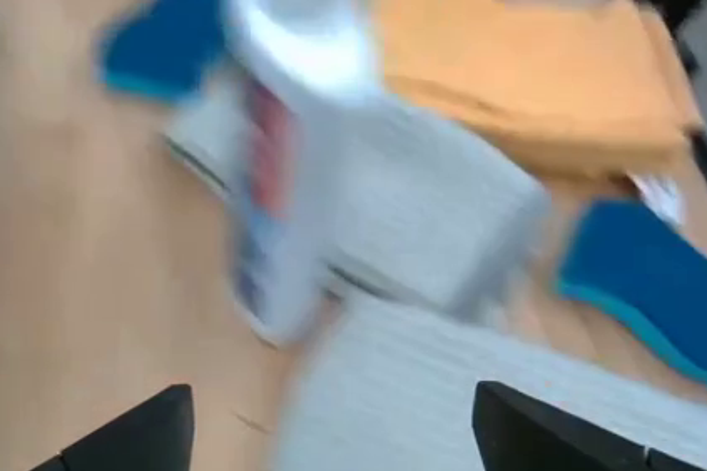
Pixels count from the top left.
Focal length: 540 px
Question: If a laser dot intended for the blue sponge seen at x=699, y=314 fell on the white bottle seen at x=301, y=44, would the dot be off to the right or left of where it should be?
Answer: left

Question: If the white bottle seen at x=301, y=44 were spun around to face directly away from the blue sponge, which side of the picture would it be facing, right or left?
Answer: left

Question: Rotating the picture 90 degrees counterclockwise, which would sit farther left, the blue sponge or the white bottle seen at x=301, y=44?
Answer: the white bottle

Question: If the items were listed from top to bottom as they appear in the image, would the blue sponge come after the white bottle seen at x=301, y=44?
Answer: yes

